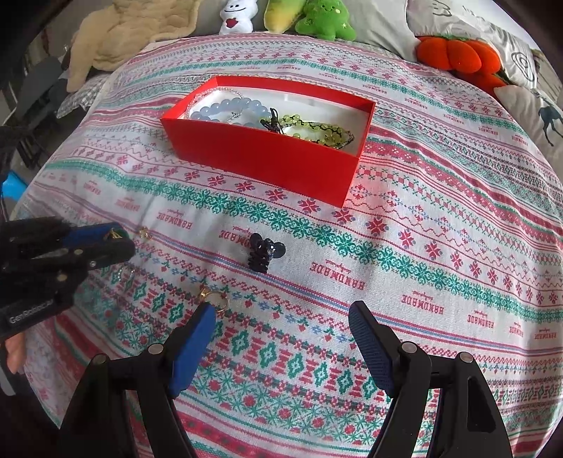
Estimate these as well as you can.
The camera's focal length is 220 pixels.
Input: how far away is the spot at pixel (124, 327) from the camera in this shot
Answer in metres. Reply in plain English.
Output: The camera is separated from the spot at pixel (124, 327) by 0.123 metres.
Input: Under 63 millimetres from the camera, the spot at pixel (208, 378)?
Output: no
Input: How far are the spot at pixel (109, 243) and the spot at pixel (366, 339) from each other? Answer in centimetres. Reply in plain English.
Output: The spot at pixel (109, 243) and the spot at pixel (366, 339) sit about 16.8 centimetres from each other.
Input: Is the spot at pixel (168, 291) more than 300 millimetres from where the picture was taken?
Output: no
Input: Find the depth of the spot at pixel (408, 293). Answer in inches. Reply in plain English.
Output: From the viewpoint of this photo, the spot at pixel (408, 293) is 5.4 inches away.
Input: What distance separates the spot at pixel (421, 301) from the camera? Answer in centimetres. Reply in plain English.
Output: From the viewpoint of this photo, the spot at pixel (421, 301) is 13.4 centimetres away.
